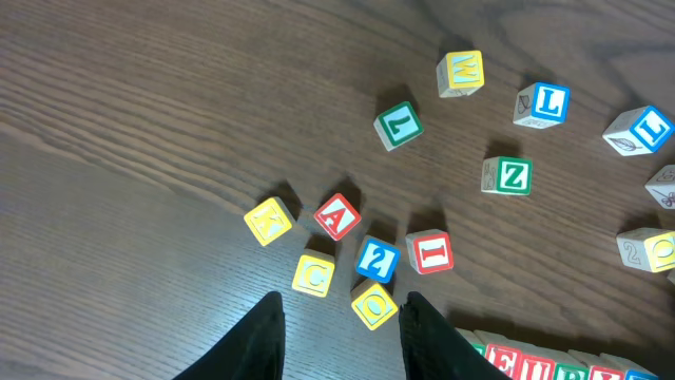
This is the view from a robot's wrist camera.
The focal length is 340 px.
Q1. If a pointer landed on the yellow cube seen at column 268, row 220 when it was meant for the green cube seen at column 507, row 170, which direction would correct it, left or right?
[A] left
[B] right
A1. B

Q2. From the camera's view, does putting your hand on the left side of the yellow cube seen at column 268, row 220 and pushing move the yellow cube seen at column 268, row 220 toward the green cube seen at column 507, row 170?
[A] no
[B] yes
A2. B

